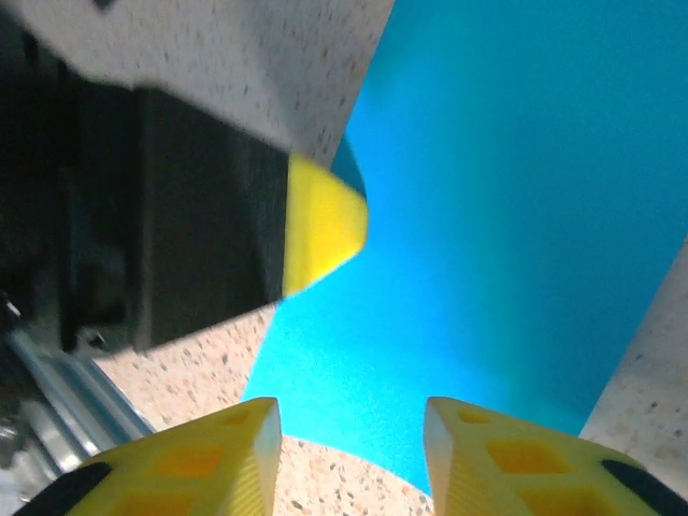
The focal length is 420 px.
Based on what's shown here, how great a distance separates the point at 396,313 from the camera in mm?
159

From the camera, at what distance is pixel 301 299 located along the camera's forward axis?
0.598ft

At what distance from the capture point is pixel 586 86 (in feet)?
0.424

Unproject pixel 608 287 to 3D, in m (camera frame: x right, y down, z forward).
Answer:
(0.078, 0.007, 0.124)

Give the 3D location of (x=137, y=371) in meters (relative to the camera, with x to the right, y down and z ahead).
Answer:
(-0.121, 0.063, 0.242)

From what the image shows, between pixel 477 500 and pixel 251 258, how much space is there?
0.066m

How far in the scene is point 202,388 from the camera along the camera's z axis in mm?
213

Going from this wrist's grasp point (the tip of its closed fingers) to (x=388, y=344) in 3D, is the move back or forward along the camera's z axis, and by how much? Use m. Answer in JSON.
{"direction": "forward", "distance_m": 0.067}

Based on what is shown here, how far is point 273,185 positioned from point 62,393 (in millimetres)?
282

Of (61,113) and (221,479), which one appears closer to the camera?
(221,479)

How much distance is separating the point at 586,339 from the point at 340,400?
0.093 m

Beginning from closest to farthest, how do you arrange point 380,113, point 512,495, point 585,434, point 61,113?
1. point 512,495
2. point 61,113
3. point 585,434
4. point 380,113

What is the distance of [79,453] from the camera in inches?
10.68

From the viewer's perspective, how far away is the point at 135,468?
6.4 centimetres

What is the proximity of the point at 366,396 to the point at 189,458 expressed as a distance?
100 millimetres

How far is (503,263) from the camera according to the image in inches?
5.52

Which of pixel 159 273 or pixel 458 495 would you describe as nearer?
pixel 458 495

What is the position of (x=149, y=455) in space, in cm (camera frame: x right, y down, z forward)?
(-3.2, 3.1, 6.8)

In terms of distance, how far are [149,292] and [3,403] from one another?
0.348 m

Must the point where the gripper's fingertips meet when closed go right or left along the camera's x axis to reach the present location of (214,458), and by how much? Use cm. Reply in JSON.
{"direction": "left", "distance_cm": 2.3}

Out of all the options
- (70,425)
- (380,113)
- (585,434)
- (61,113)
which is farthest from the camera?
(70,425)

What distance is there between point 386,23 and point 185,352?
0.599ft

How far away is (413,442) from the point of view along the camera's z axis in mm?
153

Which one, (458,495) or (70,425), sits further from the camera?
(70,425)

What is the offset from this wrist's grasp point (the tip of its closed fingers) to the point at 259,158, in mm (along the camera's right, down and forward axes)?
(-21, -58, 2)

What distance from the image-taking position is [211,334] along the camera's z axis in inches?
8.31

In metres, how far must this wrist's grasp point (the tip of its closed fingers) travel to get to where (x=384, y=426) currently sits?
0.073
